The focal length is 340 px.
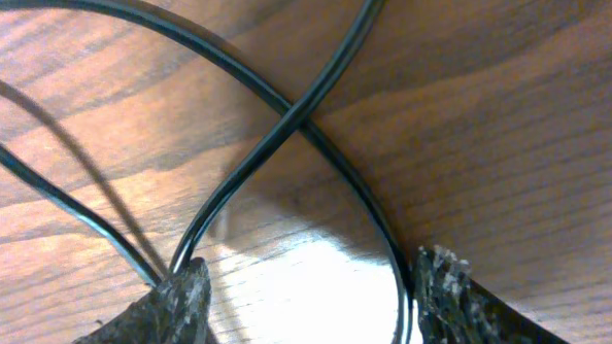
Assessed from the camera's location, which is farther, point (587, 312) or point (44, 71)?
point (44, 71)

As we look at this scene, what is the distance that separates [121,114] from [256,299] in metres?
0.075

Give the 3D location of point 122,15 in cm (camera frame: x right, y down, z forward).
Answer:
(-5.5, -4.7, 9.9)

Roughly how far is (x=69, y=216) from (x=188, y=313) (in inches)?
2.87

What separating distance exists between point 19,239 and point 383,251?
0.142 m

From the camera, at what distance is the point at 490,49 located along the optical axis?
7.9cm

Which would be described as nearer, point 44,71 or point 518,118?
point 518,118

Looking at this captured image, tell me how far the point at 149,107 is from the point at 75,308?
9.3cm

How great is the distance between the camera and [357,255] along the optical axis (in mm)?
100

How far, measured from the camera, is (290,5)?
8.7 centimetres

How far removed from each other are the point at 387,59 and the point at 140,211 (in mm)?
94

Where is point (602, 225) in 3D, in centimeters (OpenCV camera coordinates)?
(7.3, 1.3, 8.3)

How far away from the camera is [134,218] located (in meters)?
0.117

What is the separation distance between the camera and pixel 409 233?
9.5 cm

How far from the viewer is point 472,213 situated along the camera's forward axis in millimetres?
89

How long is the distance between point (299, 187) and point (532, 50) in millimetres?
68

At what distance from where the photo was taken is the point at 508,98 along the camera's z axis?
0.081 meters

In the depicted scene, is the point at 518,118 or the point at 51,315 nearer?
the point at 518,118

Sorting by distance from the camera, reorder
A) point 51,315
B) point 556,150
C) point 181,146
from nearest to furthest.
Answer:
point 556,150 < point 181,146 < point 51,315

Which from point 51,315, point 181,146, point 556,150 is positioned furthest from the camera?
point 51,315

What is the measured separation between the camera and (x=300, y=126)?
9.3 cm

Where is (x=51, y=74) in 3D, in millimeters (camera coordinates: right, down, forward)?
(-85, -33, 110)

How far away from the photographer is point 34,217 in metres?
0.128
